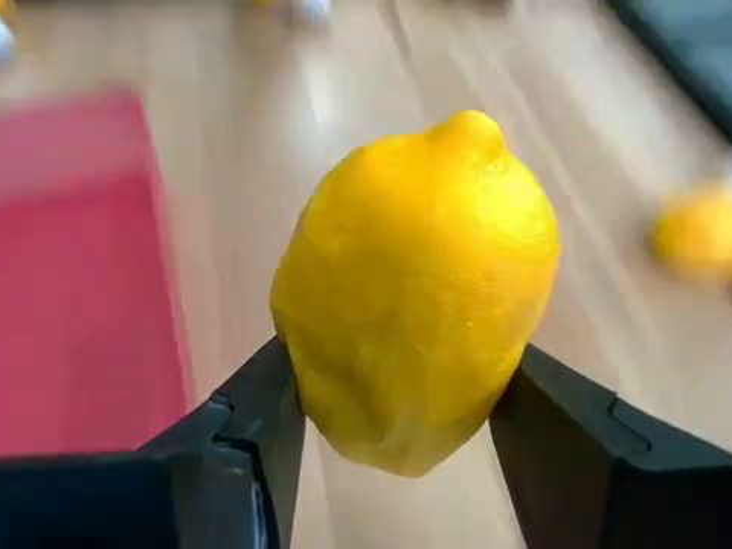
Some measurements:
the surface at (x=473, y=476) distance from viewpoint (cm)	27.5
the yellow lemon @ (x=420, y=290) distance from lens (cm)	7.4
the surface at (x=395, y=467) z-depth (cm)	9.0
